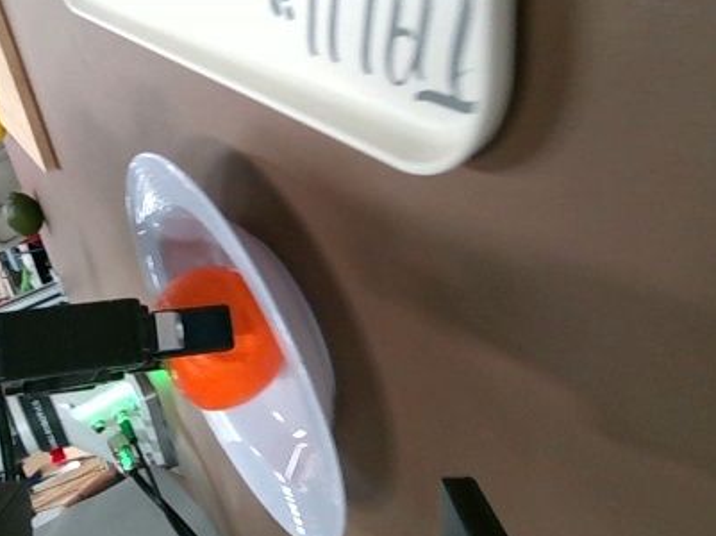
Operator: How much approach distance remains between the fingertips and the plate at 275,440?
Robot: 0.217 m.
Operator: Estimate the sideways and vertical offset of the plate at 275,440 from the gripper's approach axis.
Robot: 0.009 m to the right and 0.080 m down.
